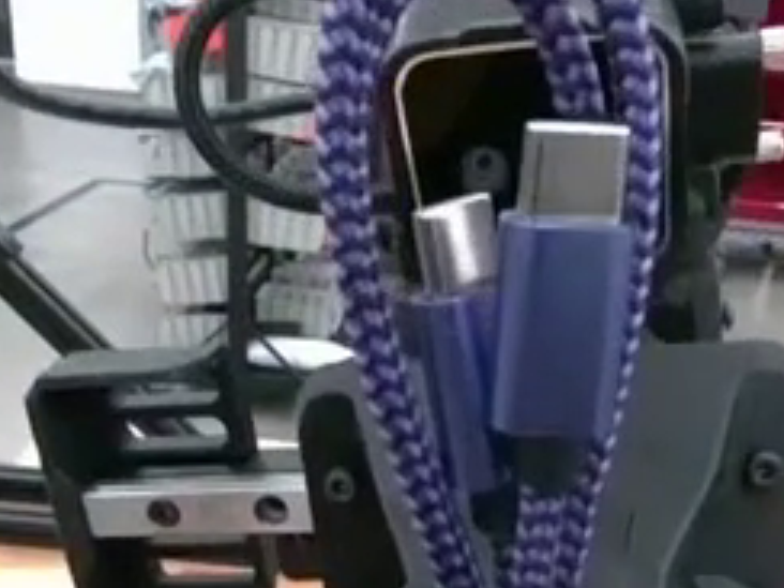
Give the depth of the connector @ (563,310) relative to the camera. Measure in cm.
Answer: Approx. 8.3 cm.
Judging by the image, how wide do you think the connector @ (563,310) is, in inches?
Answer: Approx. 0.4 in.
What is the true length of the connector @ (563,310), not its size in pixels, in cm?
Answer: Approx. 2.6 cm.
